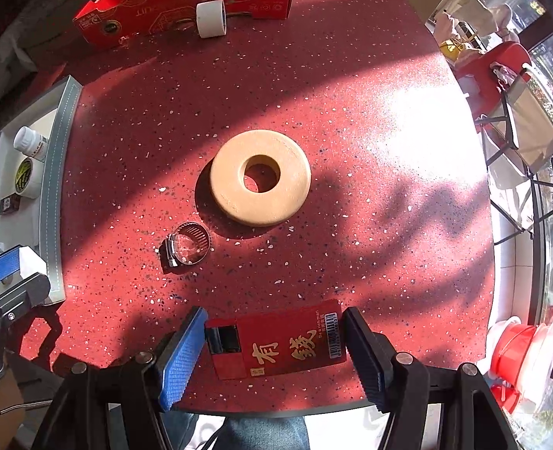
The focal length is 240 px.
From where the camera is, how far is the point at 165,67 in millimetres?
219

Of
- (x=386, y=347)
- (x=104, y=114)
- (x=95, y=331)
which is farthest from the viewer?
(x=104, y=114)

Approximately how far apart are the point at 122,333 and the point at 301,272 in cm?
18.9

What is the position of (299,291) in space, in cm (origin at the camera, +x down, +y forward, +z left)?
(5.7, 20.0, -2.0)

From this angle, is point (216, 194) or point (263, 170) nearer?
point (216, 194)

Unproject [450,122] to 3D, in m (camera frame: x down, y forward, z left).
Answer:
(-0.141, 0.232, -0.227)

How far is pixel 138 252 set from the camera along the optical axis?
0.640 feet

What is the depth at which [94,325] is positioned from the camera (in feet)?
0.596

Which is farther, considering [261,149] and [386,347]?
[261,149]

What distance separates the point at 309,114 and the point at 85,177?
0.248 m

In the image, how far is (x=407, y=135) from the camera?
224 millimetres

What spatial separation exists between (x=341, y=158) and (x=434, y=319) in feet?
0.644

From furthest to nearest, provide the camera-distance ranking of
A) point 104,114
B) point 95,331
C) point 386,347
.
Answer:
point 104,114 > point 95,331 > point 386,347

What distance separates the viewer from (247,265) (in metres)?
0.200

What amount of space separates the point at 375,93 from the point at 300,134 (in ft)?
0.368

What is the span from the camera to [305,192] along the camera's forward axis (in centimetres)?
19.4

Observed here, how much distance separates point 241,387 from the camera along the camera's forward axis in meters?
0.185

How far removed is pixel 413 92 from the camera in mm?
234

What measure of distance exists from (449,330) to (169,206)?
326mm

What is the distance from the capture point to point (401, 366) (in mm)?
62

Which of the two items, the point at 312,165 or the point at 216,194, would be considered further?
the point at 312,165

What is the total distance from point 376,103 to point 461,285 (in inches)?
8.90

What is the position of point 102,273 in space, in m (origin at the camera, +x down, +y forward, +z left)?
(0.044, 0.190, 0.175)
